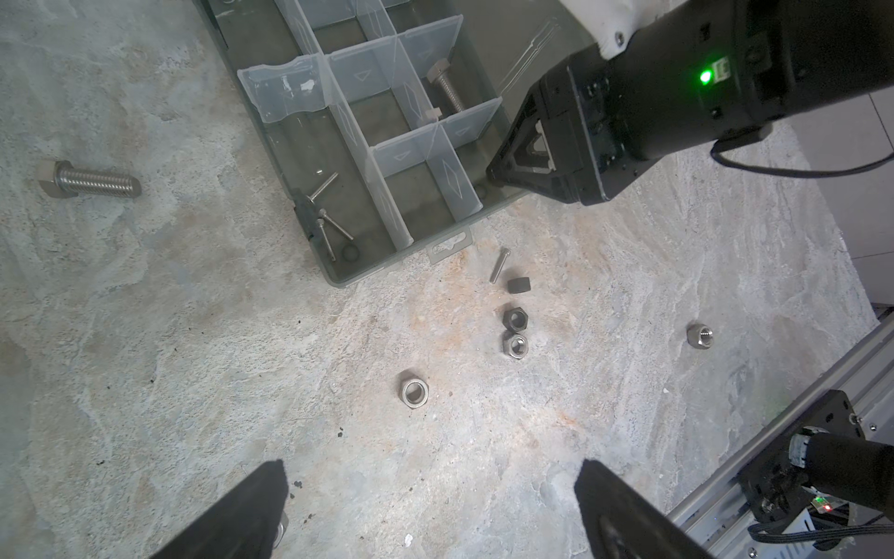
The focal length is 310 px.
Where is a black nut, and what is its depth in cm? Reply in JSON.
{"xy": [516, 318], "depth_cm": 30.6}
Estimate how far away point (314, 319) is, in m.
0.260
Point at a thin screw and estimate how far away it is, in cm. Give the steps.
Location: (499, 264)
Opposite edges: (490, 282), (507, 248)
Size in pixels = √((507 - 490)² + (282 - 248)²) = 38 px
True size ≈ 3.7 cm
Depth = focal length · true size / size in pixels = 310 · 3.7 / 38 = 30.2 cm
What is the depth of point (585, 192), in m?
0.178
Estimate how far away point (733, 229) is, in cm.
40.1
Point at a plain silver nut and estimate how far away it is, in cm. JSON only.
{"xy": [415, 391], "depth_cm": 27.4}
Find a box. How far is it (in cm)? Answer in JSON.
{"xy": [339, 278], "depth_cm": 26.2}
